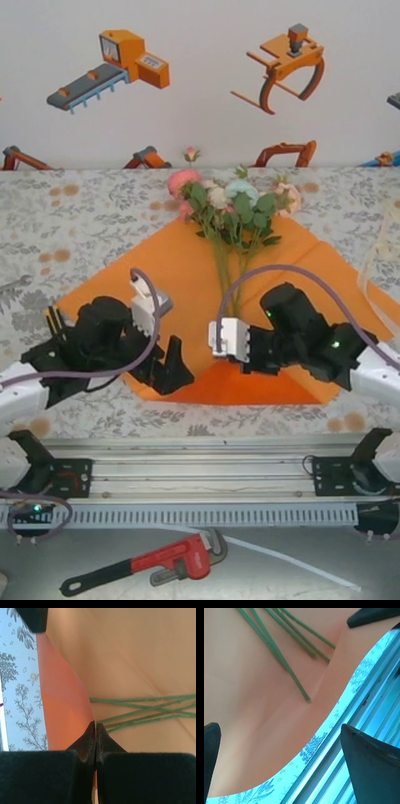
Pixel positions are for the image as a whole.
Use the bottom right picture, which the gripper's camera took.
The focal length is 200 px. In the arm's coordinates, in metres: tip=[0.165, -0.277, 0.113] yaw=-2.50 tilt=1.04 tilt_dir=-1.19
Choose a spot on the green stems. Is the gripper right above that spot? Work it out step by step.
Green stems: at (292, 629)
Spot straight below the gripper: (245, 726)
Gap right in the picture ≈ 0.060 m
Gap up in the picture ≈ 0.132 m
Picture right, in the arm's axes = (cos(yaw), sin(yaw)) = (cos(-2.50), sin(-2.50)) = (-0.801, -0.598)
Picture up, in the arm's axes = (-sin(yaw), cos(yaw)) = (0.598, -0.801)
Move = gap right · picture right + gap up · picture up = 0.060 · (-0.801, -0.598) + 0.132 · (0.598, -0.801) = (0.031, -0.142) m
Target = tip + move = (0.165, -0.277) + (0.031, -0.142) = (0.196, -0.419) m
Length of the move = √(0.031² + (-0.142)²) = 0.145 m
Lined up (within 0.02 m)? 0.145 ≥ 0.02, so no
